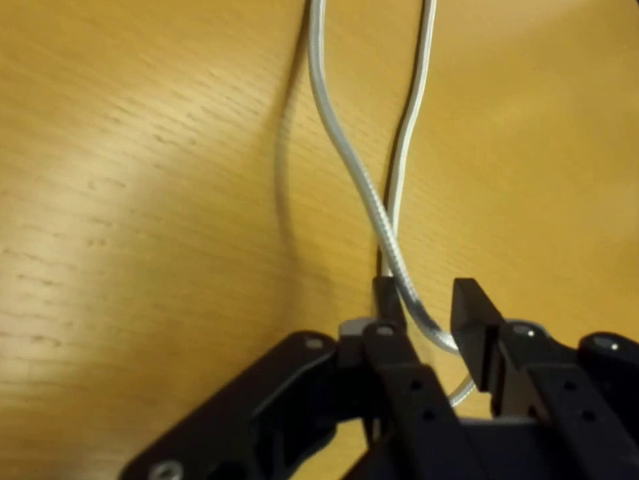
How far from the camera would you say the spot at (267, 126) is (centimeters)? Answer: It's 19 cm away.
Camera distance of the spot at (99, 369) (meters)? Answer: Its depth is about 0.14 m.
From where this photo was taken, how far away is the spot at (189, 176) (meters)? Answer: The camera is 0.17 m from the spot at (189, 176).
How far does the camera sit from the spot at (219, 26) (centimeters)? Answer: Roughly 18 cm from the viewpoint.
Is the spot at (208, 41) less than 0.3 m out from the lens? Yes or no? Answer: yes
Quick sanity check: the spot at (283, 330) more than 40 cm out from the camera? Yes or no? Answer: no
